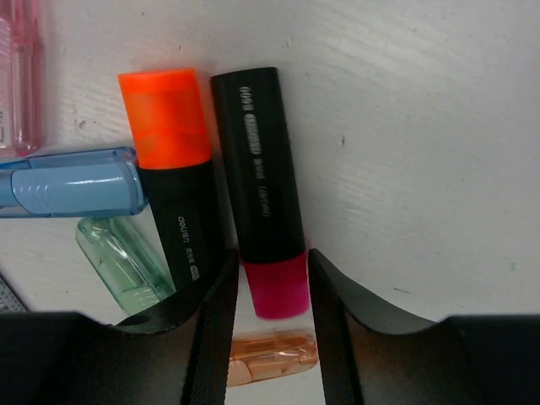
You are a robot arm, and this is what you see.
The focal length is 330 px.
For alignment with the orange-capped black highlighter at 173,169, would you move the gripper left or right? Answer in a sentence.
Compared with the jaws, the orange-capped black highlighter at 173,169 is off to the left.

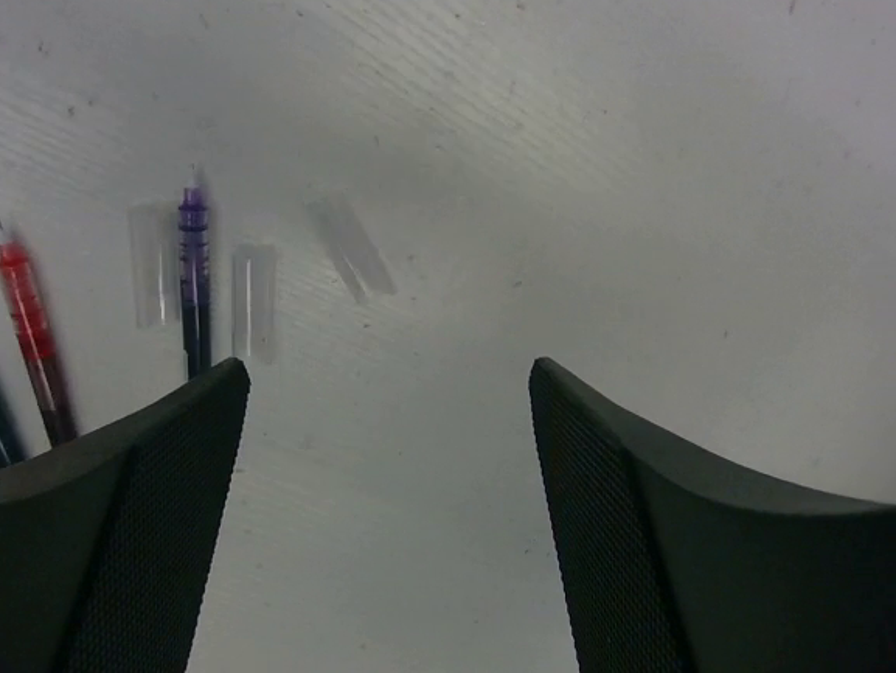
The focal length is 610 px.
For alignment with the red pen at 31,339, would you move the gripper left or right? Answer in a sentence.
Compared with the jaws, the red pen at 31,339 is off to the left.

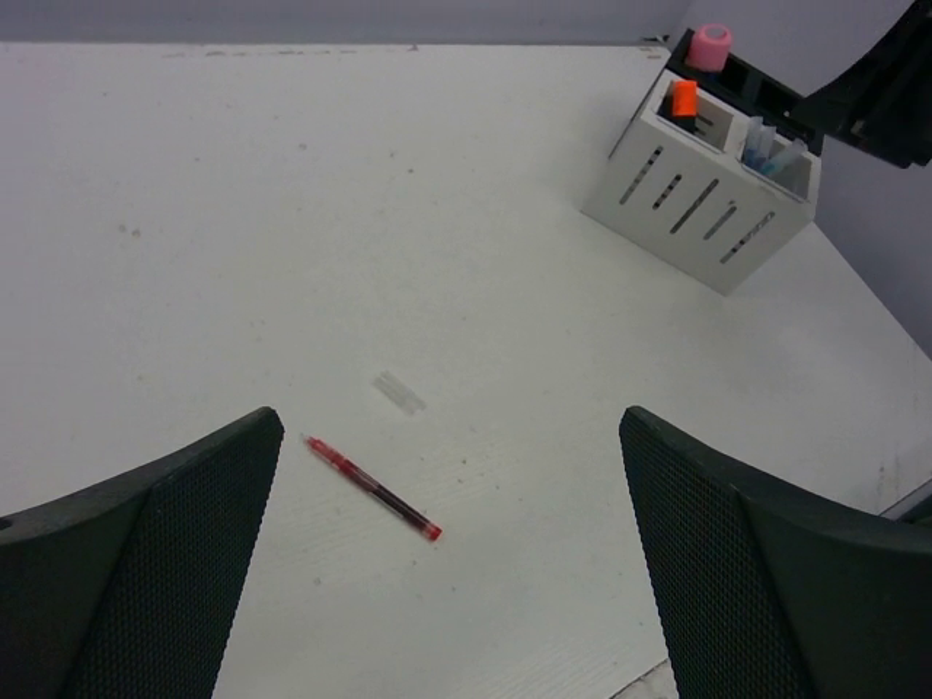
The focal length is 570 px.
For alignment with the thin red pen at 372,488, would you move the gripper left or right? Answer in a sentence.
Compared with the jaws, the thin red pen at 372,488 is off to the left.

